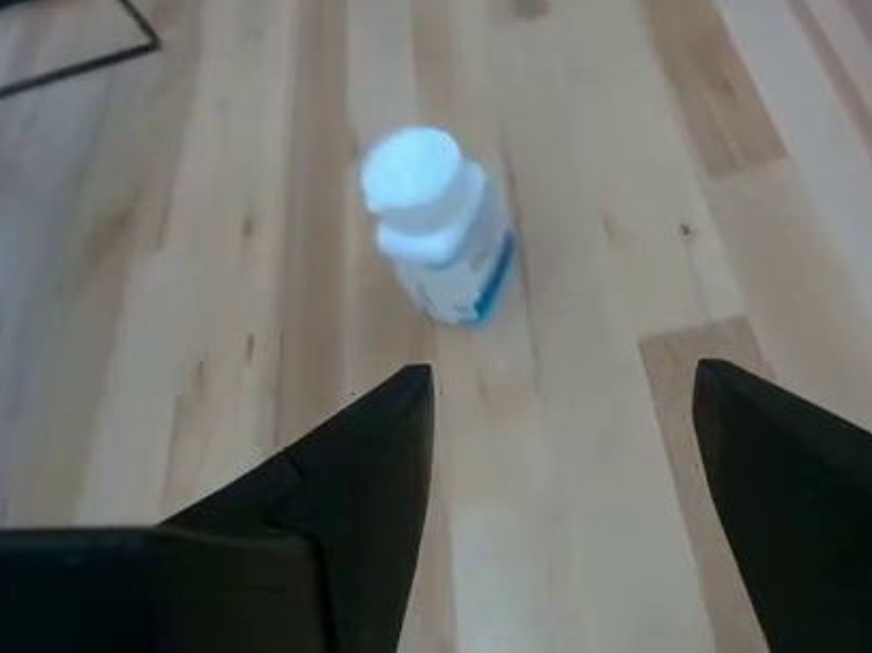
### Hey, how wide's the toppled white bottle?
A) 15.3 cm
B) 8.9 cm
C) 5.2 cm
C

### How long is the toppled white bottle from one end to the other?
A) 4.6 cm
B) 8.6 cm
B

